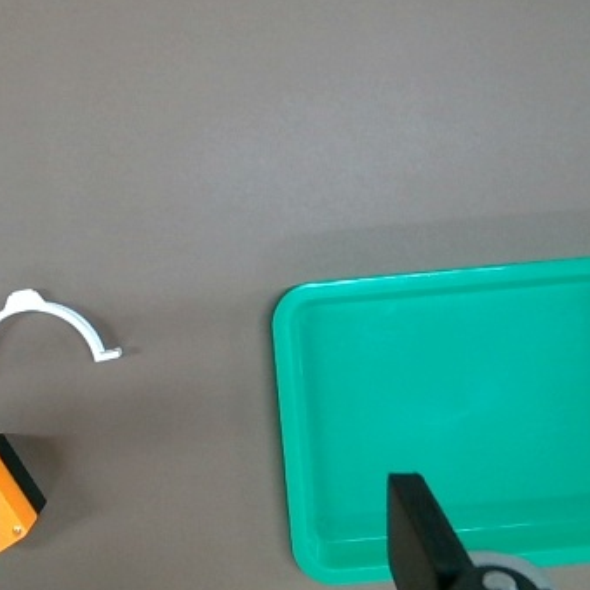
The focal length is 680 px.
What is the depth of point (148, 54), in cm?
59.4
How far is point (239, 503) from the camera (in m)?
0.60
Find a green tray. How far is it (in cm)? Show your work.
Position in the image: (510, 383)
Edge pixels: (461, 270), (486, 549)
Apparent size = sqrt((486 - 461)**2 + (549 - 270)**2) = 280 px
True size ~ 25.0 cm
Distance = focal length * true size / apparent size = 680 * 25.0 / 280 = 60.7 cm
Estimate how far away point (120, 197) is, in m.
0.60
